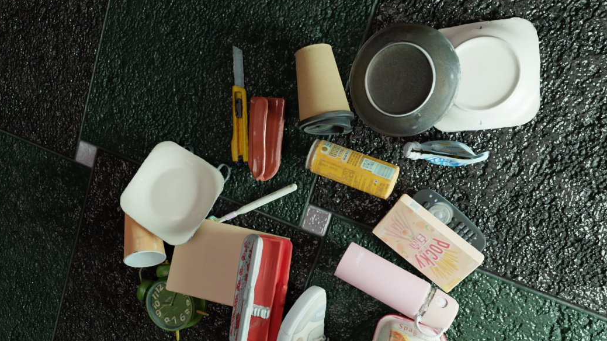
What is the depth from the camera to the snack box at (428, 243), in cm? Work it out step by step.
Edges: (389, 210), (468, 275)
Actual size parallel to the image plane ≈ 16.5 cm
Size in the image = sqrt((468 - 389)^2 + (275 - 210)^2) = 102 px
Focal length ≈ 540 px
Distance from the camera = focal length * actual size / size in the image = 540 * 16.5 / 102 = 87.4 cm
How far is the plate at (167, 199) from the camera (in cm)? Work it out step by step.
Edges: (199, 156), (149, 231)
Actual size parallel to the image plane ≈ 16.7 cm
Size in the image = sqrt((199 - 149)^2 + (231 - 156)^2) = 90 px
Distance from the camera = focal length * actual size / size in the image = 540 * 16.7 / 90 = 100.2 cm
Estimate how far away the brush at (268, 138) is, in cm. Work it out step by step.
Edges: (267, 97), (263, 180)
Actual size parallel to the image plane ≈ 14.5 cm
Size in the image = sqrt((267 - 263)^2 + (180 - 97)^2) = 83 px
Distance from the camera = focal length * actual size / size in the image = 540 * 14.5 / 83 = 94.3 cm
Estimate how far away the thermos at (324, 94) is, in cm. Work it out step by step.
Edges: (322, 43), (327, 134)
Actual size parallel to the image plane ≈ 15.0 cm
Size in the image = sqrt((327 - 322)^2 + (134 - 43)^2) = 91 px
Distance from the camera = focal length * actual size / size in the image = 540 * 15.0 / 91 = 89.0 cm
